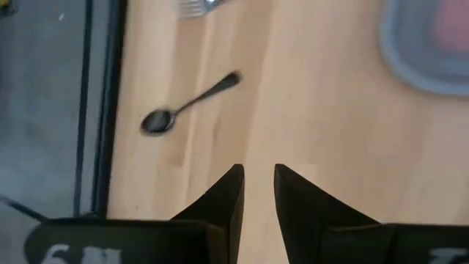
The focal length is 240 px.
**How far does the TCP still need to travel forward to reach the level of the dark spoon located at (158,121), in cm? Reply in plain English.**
The dark spoon is 24.0 cm ahead.

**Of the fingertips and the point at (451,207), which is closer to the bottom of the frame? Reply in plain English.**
The point at (451,207) is closer to the bottom edge than the fingertips.

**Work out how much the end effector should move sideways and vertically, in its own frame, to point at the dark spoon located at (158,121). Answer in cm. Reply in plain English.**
Move 12.7 cm left and 4.6 cm down.

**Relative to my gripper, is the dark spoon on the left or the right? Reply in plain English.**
It's left for the dark spoon.

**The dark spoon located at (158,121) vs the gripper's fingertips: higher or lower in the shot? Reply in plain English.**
In the shot, the dark spoon located at (158,121) appears higher than the gripper's fingertips.

